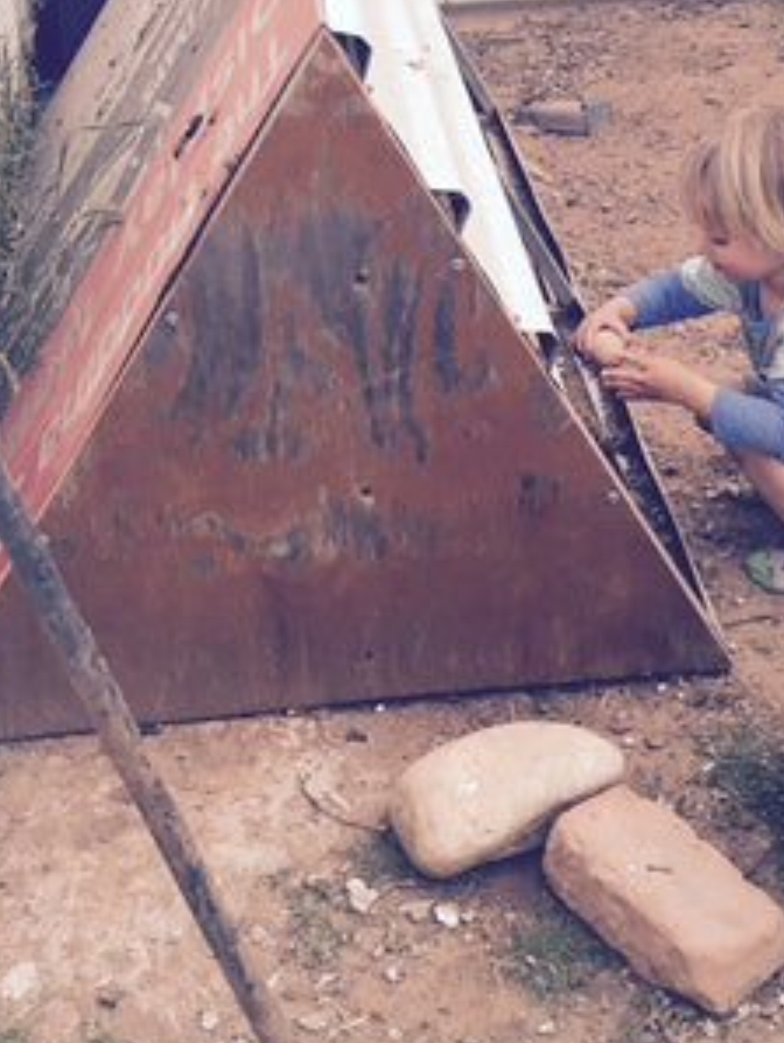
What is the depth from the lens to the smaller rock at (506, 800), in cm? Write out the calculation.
Edges: (392, 830), (621, 748)
Real size across the view: about 39.5 cm
Size in pixels = sqrt((621 - 392)^2 + (830 - 748)^2) = 243 px
Focal length: about 1840 px
Depth = focal length * real size / size in pixels = 1840 * 39.5 / 243 = 299.1 cm
